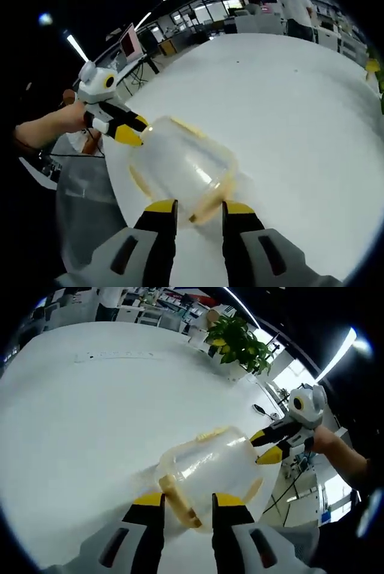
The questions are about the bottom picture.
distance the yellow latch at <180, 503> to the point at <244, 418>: 41.8 cm
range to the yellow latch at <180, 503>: 11.1 cm
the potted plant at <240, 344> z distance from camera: 42.9 cm
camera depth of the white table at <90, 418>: 16.4 cm
